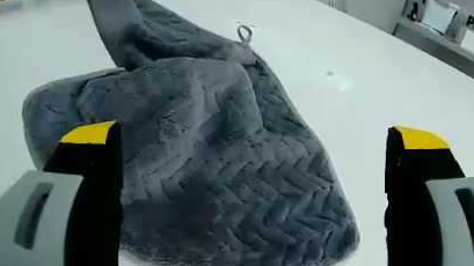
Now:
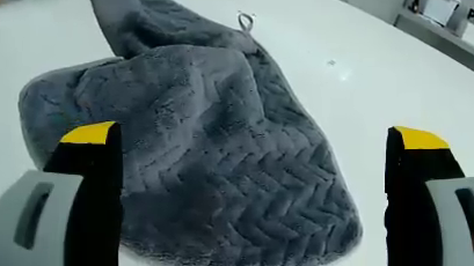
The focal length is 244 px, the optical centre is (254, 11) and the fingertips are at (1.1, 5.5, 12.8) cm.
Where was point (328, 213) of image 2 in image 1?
[325, 220]
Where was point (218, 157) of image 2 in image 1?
[218, 166]
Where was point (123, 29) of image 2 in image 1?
[124, 41]
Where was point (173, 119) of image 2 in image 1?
[174, 129]
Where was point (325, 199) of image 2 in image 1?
[322, 206]
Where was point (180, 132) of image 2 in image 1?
[181, 142]
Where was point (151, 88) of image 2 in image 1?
[153, 99]
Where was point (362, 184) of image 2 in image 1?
[359, 191]
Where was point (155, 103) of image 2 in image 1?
[157, 114]
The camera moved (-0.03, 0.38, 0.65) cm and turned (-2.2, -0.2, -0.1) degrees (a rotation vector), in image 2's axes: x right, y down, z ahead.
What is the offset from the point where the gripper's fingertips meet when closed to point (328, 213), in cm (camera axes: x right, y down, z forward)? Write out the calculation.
Match in image 1: (325, 220)
Lens distortion: too large to triangulate
Estimated depth ≈ 14.1 cm
Right of the camera ≈ 6.0 cm
Down from the camera ≈ 16.6 cm
From the fingertips = (right, down, depth) - fingertips = (6.0, 16.6, 14.1) - (1.1, 5.5, 12.8) = (4.9, 11.1, 1.3) cm
Would the fingertips close on that exact spot? no
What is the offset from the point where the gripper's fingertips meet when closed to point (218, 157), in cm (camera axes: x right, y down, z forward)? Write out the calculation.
Match in image 1: (218, 166)
Lens distortion: too large to triangulate
Estimated depth ≈ 17.5 cm
Right of the camera ≈ -3.0 cm
Down from the camera ≈ 12.2 cm
From the fingertips = (right, down, depth) - fingertips = (-3.0, 12.2, 17.5) - (1.1, 5.5, 12.8) = (-4.1, 6.7, 4.7) cm
Would the fingertips close on that exact spot? no
